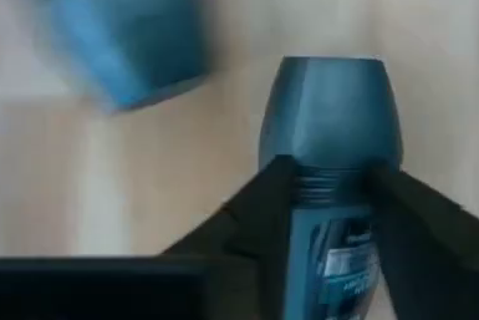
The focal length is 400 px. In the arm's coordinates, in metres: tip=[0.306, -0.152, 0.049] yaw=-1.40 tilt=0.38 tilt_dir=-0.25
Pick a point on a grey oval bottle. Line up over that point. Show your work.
Grey oval bottle: at (329, 125)
Going straight down, the gripper lands at: (330, 173)
Error right in the image ≈ -0.002 m
Error up in the image ≈ 0.013 m
Image right, in the arm's axes = (cos(yaw), sin(yaw)) = (cos(-1.40), sin(-1.40)) = (0.170, -0.985)
Image up, in the arm's axes = (-sin(yaw), cos(yaw)) = (0.985, 0.170)
Move = error right × image right + error up × image up = -0.002 × (0.170, -0.985) + 0.013 × (0.985, 0.170) = (0.012, 0.004) m
New position = tip + move = (0.306, -0.152) + (0.012, 0.004) = (0.318, -0.148) m
Distance to move = √(0.012² + 0.004²) = 0.013 m
Lined up before the move (within 0.02 m)? 0.013 < 0.02, so yes
